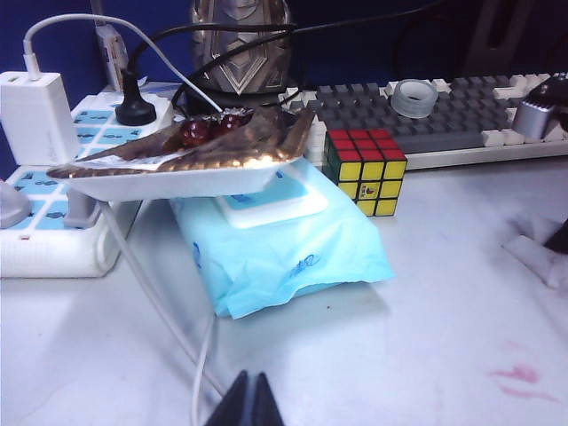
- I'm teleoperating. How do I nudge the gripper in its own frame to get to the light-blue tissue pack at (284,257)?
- right by 0.4cm, down by 6.4cm and forward by 13.9cm
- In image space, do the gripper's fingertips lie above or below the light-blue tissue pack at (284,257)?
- below
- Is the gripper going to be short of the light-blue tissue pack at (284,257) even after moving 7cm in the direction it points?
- yes
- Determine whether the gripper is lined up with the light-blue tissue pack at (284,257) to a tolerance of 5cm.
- no
